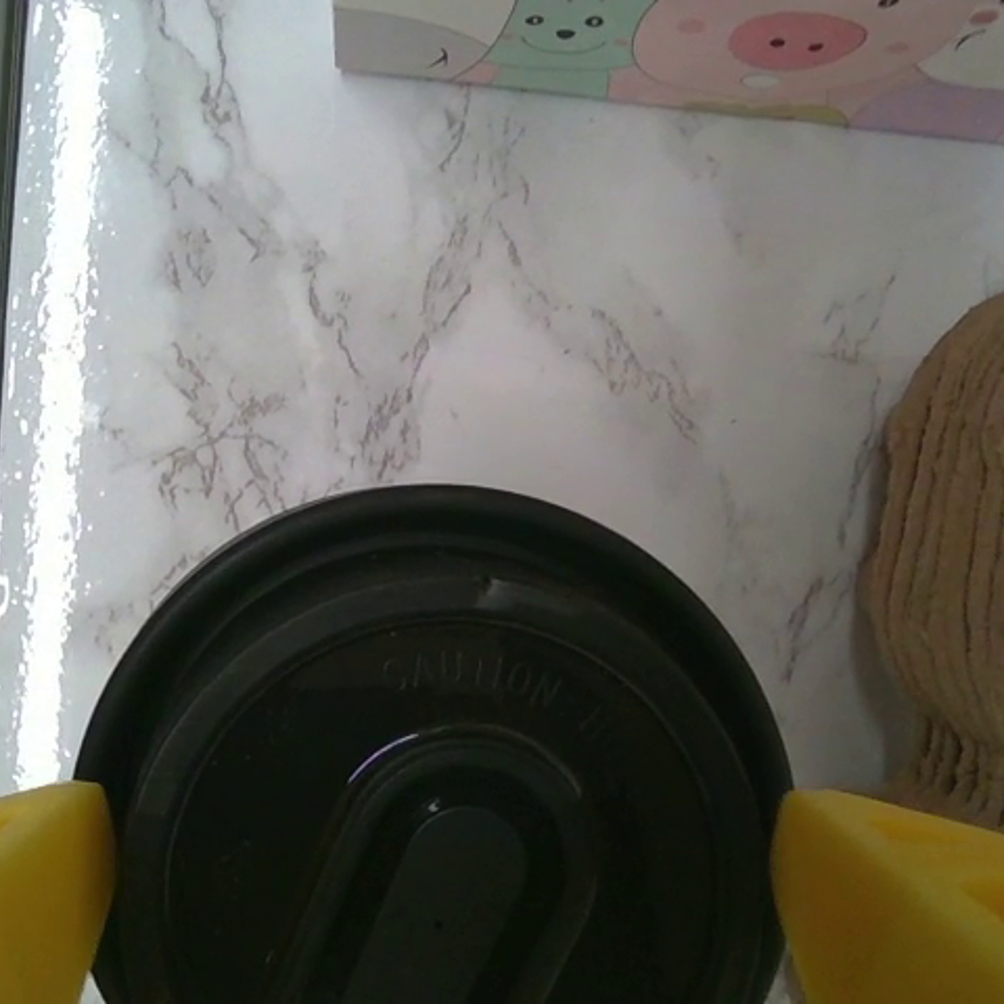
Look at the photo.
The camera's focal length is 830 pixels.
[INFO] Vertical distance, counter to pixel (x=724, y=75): 0.018 m.
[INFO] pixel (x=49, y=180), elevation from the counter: 0.000 m.
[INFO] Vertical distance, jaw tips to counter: 0.118 m.
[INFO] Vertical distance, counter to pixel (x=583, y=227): 0.000 m.
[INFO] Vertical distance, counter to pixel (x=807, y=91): 0.015 m.
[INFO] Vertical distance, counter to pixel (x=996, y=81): 0.027 m.
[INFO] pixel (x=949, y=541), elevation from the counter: 0.063 m.
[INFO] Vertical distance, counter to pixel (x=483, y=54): 0.015 m.
